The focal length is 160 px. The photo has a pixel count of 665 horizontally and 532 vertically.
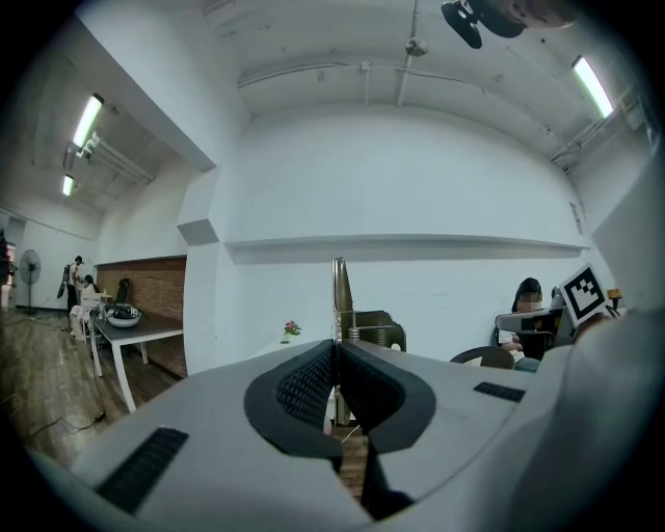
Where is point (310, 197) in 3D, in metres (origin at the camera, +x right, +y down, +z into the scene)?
(-0.175, -0.515, 1.126)

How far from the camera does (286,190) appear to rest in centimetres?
115.7

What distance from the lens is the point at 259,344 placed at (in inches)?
44.91

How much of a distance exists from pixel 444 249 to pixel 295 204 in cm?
124.7

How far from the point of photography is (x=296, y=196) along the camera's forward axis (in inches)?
44.81

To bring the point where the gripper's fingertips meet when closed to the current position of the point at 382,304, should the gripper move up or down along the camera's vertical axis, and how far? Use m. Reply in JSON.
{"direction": "down", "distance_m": 0.238}

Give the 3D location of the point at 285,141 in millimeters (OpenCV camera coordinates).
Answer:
(-469, -1213, 1264)

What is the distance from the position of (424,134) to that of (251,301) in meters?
2.28

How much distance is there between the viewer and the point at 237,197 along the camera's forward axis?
1.19 m

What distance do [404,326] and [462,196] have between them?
3.866 feet

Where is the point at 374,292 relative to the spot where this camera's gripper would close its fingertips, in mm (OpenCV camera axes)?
(299, 146, 1026)

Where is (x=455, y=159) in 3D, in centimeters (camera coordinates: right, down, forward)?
(116.9, -101.9, 110.1)

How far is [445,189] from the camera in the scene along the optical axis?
105.8 cm

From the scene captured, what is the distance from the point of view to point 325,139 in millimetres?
1225

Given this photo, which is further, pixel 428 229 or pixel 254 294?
pixel 254 294

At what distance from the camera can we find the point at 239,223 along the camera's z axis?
3.766 feet

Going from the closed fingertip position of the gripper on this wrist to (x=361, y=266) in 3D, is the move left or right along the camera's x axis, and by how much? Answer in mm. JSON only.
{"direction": "right", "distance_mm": 203}

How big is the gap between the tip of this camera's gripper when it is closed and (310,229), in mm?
1038

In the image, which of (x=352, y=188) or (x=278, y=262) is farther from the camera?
(x=278, y=262)

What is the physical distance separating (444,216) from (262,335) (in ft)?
5.60

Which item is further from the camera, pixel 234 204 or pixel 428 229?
pixel 234 204

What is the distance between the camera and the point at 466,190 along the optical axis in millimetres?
1044

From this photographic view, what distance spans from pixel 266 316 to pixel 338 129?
1.83 m

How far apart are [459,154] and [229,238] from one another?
228.6cm

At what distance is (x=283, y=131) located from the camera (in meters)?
1.30
